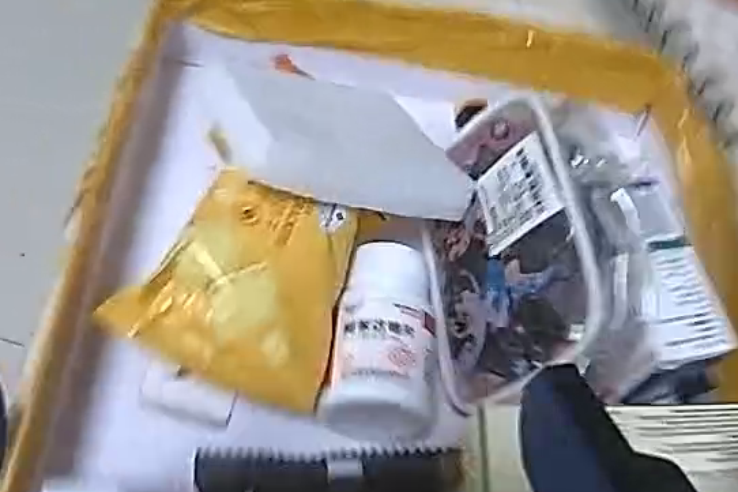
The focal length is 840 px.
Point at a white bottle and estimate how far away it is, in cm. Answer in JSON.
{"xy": [379, 391], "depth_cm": 22.8}
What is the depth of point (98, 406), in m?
0.25
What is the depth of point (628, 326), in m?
0.23
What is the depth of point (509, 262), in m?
0.24
